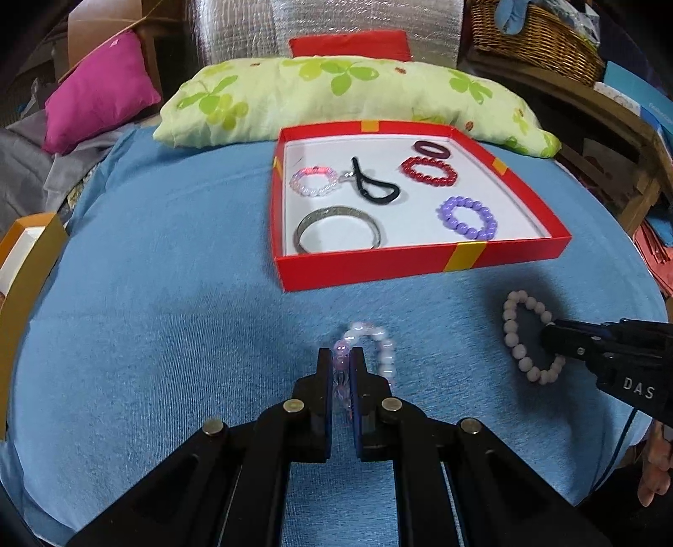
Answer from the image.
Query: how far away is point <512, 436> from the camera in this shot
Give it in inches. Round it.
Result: 4 in
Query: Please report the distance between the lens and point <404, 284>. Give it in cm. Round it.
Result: 17 cm
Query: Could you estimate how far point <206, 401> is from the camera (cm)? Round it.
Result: 12 cm
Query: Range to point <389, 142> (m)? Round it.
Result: 0.31 m
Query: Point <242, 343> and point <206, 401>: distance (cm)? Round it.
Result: 4 cm
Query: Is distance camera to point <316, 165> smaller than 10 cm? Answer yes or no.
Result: no
